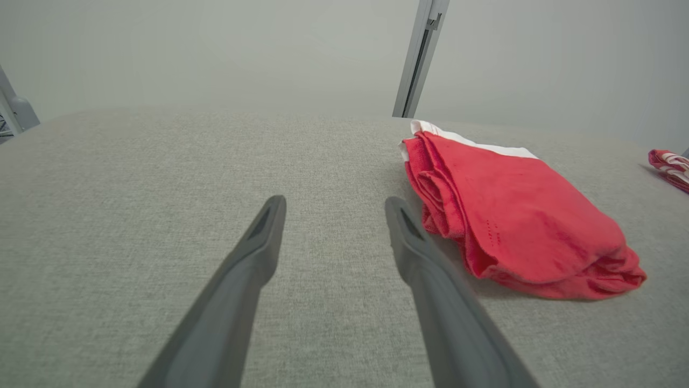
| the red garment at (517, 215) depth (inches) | 6.9 |
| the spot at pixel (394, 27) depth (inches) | 24.1 |
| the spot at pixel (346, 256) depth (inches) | 7.2 |
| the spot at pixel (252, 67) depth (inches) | 24.8 |
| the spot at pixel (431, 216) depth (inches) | 7.6 |
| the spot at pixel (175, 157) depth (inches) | 10.2 |
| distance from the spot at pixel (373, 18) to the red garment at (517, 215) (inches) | 22.8 |
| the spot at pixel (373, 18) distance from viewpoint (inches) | 23.5 |
